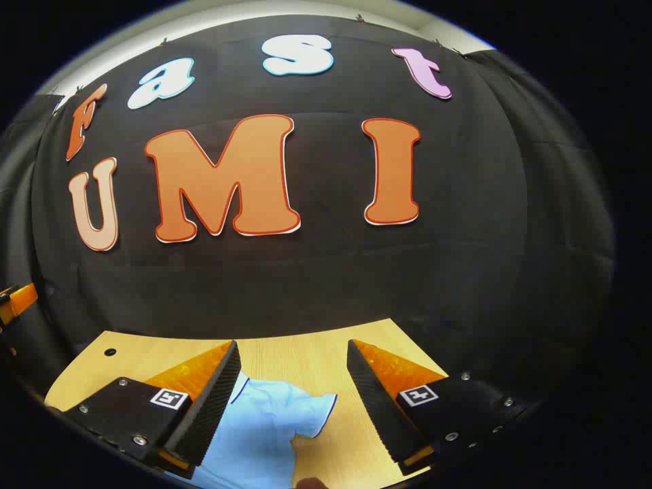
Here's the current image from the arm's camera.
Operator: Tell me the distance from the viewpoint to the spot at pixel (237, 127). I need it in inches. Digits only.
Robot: 15.3
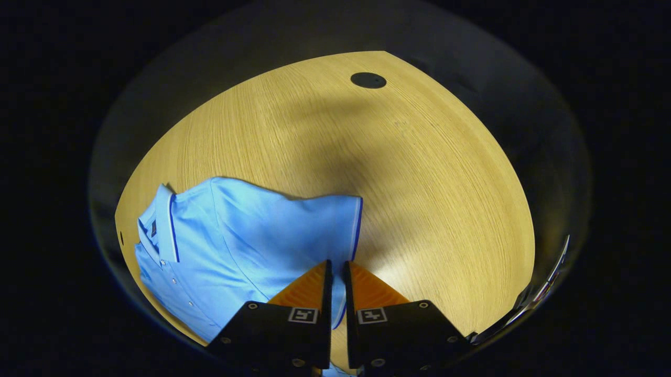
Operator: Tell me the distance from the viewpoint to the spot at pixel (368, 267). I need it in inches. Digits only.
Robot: 5.2
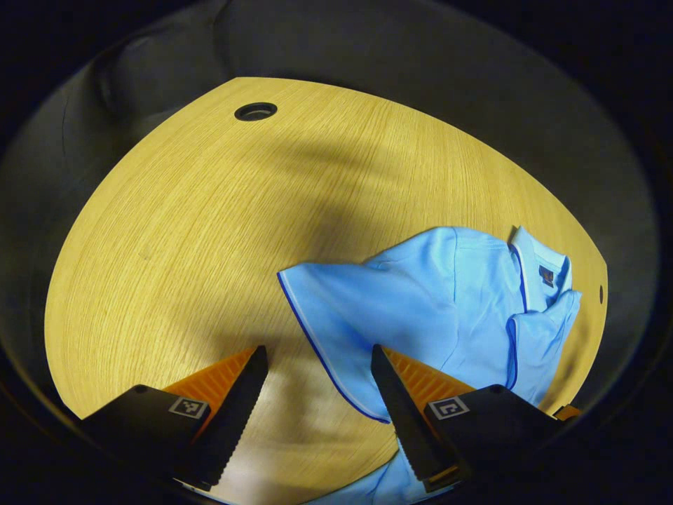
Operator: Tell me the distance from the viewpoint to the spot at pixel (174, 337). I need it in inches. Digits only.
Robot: 5.2
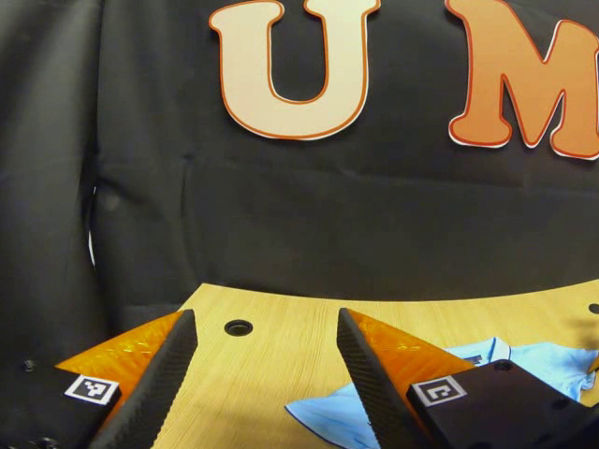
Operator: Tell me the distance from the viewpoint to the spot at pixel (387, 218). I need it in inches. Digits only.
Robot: 21.8
